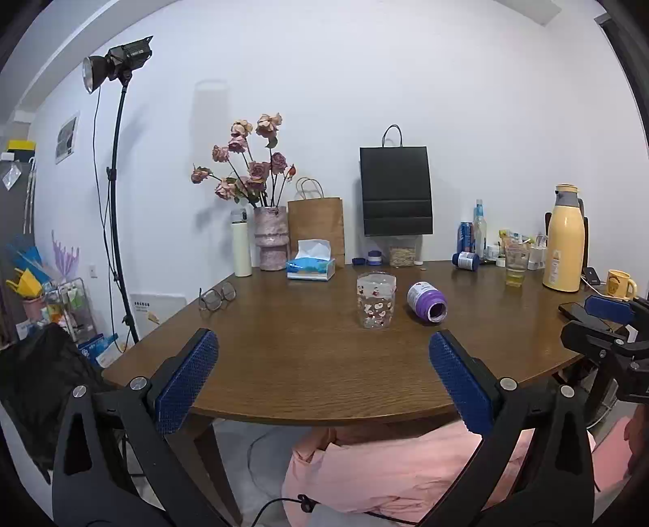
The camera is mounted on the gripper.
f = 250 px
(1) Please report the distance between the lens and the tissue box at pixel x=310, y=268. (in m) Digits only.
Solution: 0.775
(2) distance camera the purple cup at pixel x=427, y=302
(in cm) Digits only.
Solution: 42.6
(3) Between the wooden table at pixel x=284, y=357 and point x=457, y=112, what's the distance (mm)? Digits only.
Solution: 1179
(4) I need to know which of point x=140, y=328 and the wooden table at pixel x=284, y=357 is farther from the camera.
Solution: point x=140, y=328
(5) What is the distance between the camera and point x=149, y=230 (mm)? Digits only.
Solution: 1044
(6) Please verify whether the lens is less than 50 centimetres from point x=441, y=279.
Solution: No.
